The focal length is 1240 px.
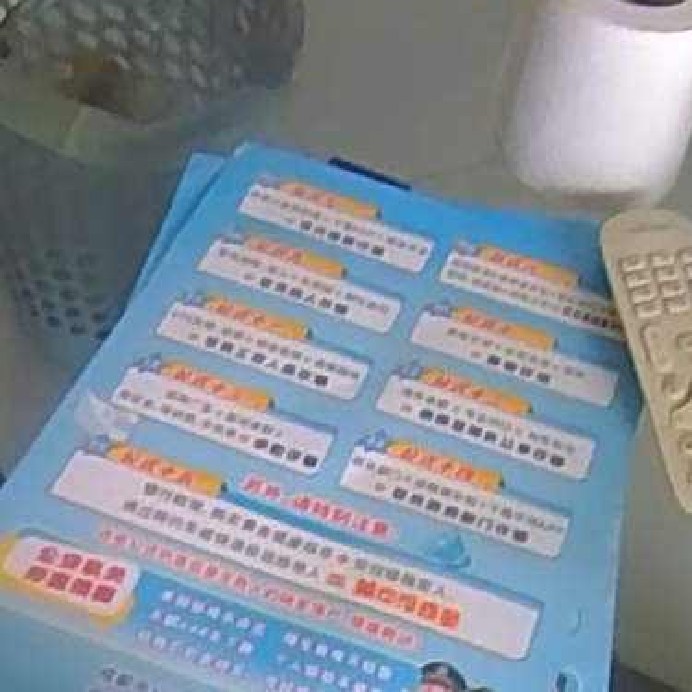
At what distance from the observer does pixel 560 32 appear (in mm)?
524

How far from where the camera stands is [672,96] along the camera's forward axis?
53.1cm

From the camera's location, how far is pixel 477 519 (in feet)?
1.509

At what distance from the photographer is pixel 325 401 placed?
1.623 feet

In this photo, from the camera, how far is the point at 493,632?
42.5 centimetres

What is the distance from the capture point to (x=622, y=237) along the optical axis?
20.81 inches

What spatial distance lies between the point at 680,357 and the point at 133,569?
0.743 ft

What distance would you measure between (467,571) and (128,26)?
672 mm

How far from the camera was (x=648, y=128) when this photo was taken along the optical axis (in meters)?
0.541

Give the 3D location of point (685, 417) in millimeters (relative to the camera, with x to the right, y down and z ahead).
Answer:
(132, 28, 476)

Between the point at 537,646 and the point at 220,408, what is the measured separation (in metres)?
0.155

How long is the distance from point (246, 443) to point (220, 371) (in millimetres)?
37

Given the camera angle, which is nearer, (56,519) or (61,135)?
(56,519)

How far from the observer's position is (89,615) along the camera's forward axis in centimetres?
42.8

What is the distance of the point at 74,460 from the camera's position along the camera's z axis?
0.465m

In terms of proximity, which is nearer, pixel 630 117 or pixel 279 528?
pixel 279 528

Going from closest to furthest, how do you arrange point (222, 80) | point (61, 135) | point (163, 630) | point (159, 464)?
point (163, 630)
point (159, 464)
point (61, 135)
point (222, 80)

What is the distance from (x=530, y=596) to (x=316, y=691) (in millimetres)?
84

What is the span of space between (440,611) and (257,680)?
0.068 metres

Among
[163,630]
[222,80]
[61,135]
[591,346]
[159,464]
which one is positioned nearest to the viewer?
[163,630]

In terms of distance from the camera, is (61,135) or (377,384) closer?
(377,384)

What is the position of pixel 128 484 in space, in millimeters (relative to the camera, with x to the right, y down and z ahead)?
(-80, 51, 461)

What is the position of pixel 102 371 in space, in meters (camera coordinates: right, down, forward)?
(-0.096, 0.010, 0.496)
